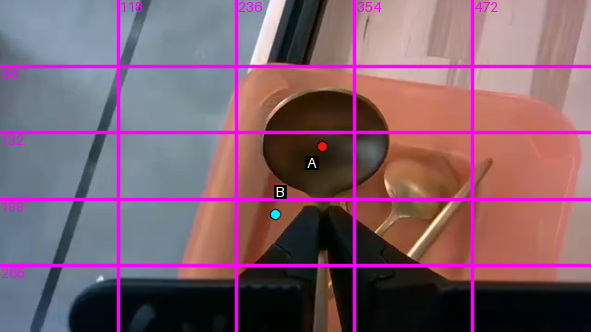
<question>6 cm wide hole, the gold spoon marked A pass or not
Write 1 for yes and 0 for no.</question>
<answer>1</answer>
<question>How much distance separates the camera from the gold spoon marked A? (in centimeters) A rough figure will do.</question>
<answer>10 cm</answer>
